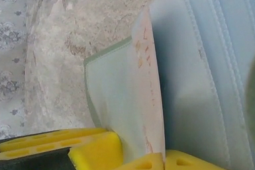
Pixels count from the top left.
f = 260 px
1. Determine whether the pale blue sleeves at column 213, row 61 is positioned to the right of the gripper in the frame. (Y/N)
Y
